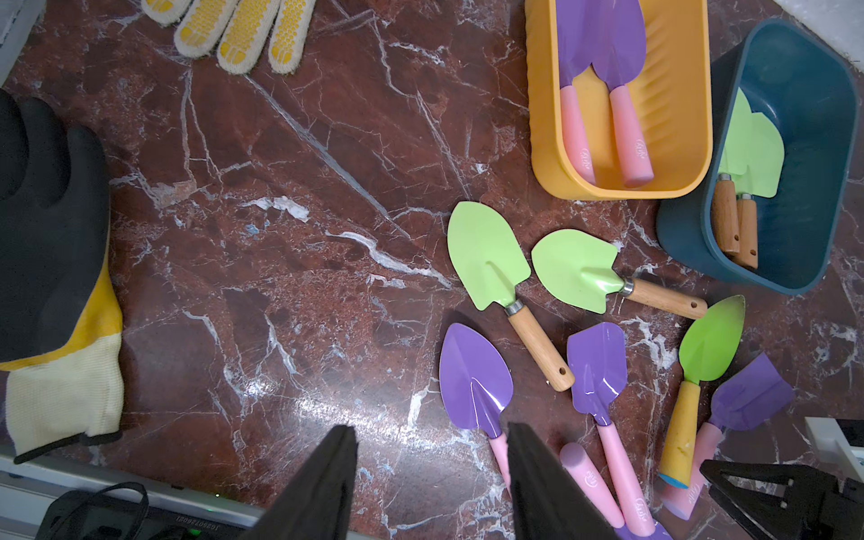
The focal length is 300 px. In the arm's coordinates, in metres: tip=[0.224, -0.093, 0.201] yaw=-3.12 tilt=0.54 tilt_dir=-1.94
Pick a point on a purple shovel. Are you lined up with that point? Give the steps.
Purple shovel: pixel (475, 377)
Spot straight below the gripper: (383, 332)
Error right in the picture ≈ 0.087 m
Error up in the picture ≈ -0.043 m
Picture right, in the arm's axes = (cos(yaw), sin(yaw)) = (cos(-3.12), sin(-3.12)) = (-1.000, -0.022)
Picture up, in the arm's axes = (-sin(yaw), cos(yaw)) = (0.022, -1.000)
Move = error right × picture right + error up × picture up = 0.087 × (-1.000, -0.022) + (-0.043) × (0.022, -1.000) = (-0.088, 0.041) m
Target = tip + move = (0.224, -0.093) + (-0.088, 0.041) = (0.136, -0.052) m
Length of the move = √((-0.088)² + 0.041²) = 0.097 m
Lined up (within 0.02 m)? 0.097 ≥ 0.02, so no
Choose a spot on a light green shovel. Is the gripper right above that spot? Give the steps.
Light green shovel: pixel (487, 257)
Spot straight below the gripper: (383, 332)
Error right in the picture ≈ 0.102 m
Error up in the picture ≈ 0.066 m
Picture right, in the arm's axes = (cos(yaw), sin(yaw)) = (cos(-3.12), sin(-3.12)) = (-1.000, -0.022)
Picture up, in the arm's axes = (-sin(yaw), cos(yaw)) = (0.022, -1.000)
Move = error right × picture right + error up × picture up = 0.102 × (-1.000, -0.022) + 0.066 × (0.022, -1.000) = (-0.101, -0.068) m
Target = tip + move = (0.224, -0.093) + (-0.101, -0.068) = (0.123, -0.161) m
Length of the move = √((-0.101)² + (-0.068)²) = 0.122 m
Lined up (within 0.02 m)? 0.122 ≥ 0.02, so no
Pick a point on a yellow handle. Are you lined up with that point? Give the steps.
Yellow handle: pixel (676, 462)
Spot straight below the gripper: (383, 332)
Error right in the picture ≈ 0.294 m
Error up in the picture ≈ -0.130 m
Picture right, in the arm's axes = (cos(yaw), sin(yaw)) = (cos(-3.12), sin(-3.12)) = (-1.000, -0.022)
Picture up, in the arm's axes = (-sin(yaw), cos(yaw)) = (0.022, -1.000)
Move = error right × picture right + error up × picture up = 0.294 × (-1.000, -0.022) + (-0.130) × (0.022, -1.000) = (-0.297, 0.124) m
Target = tip + move = (0.224, -0.093) + (-0.297, 0.124) = (-0.073, 0.031) m
Length of the move = √((-0.297)² + 0.124²) = 0.322 m
Lined up (within 0.02 m)? 0.322 ≥ 0.02, so no
